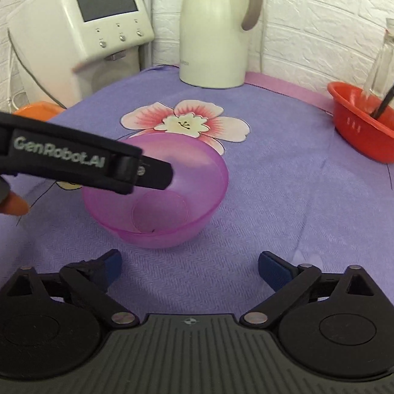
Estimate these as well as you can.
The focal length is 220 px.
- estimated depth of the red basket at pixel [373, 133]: 0.224 m.
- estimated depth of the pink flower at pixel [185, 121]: 0.284 m.
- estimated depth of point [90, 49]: 0.340 m.
